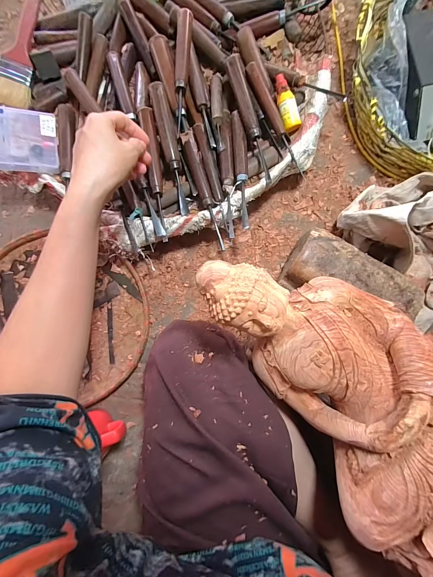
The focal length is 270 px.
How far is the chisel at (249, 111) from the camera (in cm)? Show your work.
Endpoints: (230, 55), (267, 184)
Actual size ≈ 19.1 cm
Apparent size = √((267 - 230)² + (184 - 55)²) = 134 px
Distance from the camera = focal length · actual size / apparent size = 270 · 19.1 / 134 = 38.5 cm
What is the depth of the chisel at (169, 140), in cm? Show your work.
Endpoints: (155, 81), (187, 215)
Actual size ≈ 19.4 cm
Apparent size = √((187 - 155)² + (215 - 81)²) = 138 px
Distance from the camera = focal length · actual size / apparent size = 270 · 19.4 / 138 = 38.0 cm
